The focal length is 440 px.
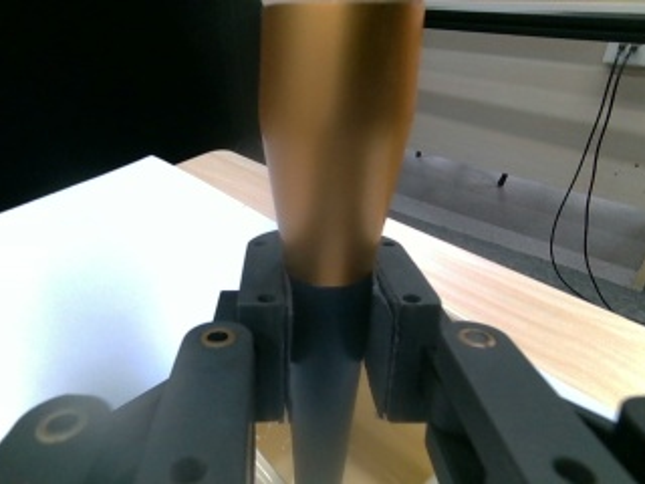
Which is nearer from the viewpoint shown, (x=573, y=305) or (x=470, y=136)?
(x=573, y=305)

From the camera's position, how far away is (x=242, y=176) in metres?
0.516

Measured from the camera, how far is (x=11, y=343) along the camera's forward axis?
27.7 cm

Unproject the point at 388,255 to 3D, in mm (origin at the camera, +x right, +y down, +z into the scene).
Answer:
(14, 3, 98)

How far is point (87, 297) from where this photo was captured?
0.314 meters

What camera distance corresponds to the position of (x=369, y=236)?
0.079 m

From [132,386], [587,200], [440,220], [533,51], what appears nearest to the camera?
[132,386]

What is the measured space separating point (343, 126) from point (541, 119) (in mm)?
1334

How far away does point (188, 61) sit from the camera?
869 millimetres

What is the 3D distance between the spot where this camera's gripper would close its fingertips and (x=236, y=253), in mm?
253

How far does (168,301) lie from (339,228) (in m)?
0.266

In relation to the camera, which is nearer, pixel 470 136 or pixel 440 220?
pixel 470 136

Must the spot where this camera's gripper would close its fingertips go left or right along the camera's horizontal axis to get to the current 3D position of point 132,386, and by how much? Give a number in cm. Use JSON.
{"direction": "left", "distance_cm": 11.1}

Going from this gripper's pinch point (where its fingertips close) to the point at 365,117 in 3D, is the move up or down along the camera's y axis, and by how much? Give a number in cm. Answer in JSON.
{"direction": "up", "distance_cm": 2.4}

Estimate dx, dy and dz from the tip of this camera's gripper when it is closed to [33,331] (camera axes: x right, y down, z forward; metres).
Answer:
(-0.200, 0.057, 0.174)

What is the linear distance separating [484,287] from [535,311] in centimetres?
3.7

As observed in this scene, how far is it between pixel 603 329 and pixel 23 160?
808 mm

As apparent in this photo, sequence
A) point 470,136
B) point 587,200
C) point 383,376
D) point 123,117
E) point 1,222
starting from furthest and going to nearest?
point 470,136
point 587,200
point 123,117
point 1,222
point 383,376

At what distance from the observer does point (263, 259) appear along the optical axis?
91mm

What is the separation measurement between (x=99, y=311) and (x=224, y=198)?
172 mm

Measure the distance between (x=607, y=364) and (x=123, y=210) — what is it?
40.9 centimetres

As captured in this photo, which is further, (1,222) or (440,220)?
(440,220)

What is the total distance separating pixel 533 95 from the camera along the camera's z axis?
3.968 feet

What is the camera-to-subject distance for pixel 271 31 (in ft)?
0.198

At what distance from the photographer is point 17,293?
0.320 metres

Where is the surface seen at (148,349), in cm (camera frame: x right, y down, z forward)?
(-11.2, 7.0, 27.2)

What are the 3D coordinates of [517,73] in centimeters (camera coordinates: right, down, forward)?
(51.4, -44.8, 121.1)
